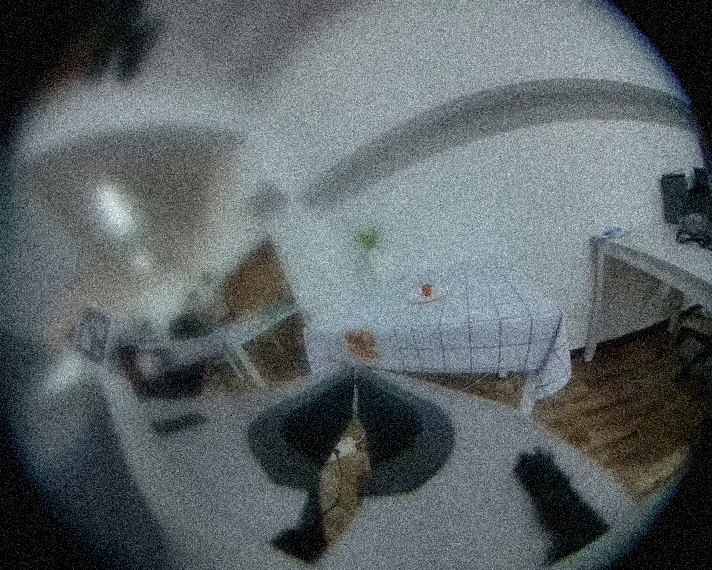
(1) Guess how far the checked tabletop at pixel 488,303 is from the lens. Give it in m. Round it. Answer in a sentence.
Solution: The camera is 0.34 metres from the checked tabletop at pixel 488,303.
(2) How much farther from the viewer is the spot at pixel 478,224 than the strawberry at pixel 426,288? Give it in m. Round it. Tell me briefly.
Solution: Around 0.14 metres deeper.
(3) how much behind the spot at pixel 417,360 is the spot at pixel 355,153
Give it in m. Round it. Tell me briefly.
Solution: By about 0.30 metres.
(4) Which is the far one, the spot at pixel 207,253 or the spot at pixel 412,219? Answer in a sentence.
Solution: The spot at pixel 207,253 is further away.
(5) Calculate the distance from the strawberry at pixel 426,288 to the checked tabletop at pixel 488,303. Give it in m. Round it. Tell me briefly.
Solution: Around 0.20 metres, point to point.
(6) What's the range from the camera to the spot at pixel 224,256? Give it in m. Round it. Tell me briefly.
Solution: Roughly 1.96 metres.
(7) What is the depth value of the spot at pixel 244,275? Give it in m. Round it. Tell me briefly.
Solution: Roughly 2.02 metres.
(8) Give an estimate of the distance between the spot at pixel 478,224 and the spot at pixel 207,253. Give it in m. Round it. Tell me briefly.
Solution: About 3.70 metres.
